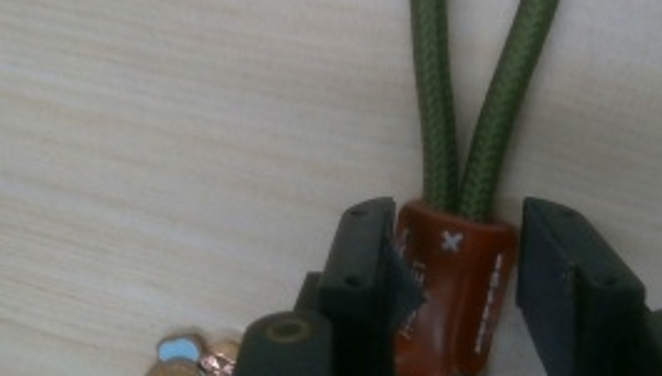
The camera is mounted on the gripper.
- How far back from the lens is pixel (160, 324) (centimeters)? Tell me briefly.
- About 15 centimeters from the camera.
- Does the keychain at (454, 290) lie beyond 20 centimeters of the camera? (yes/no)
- no
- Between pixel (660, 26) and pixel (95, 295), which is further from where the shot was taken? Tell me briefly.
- Pixel (95, 295).
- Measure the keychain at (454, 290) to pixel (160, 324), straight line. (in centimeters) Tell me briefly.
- Approximately 9 centimeters.
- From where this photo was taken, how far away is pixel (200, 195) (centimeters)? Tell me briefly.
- Roughly 14 centimeters from the viewpoint.
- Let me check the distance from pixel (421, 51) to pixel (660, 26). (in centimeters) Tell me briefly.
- Around 5 centimeters.
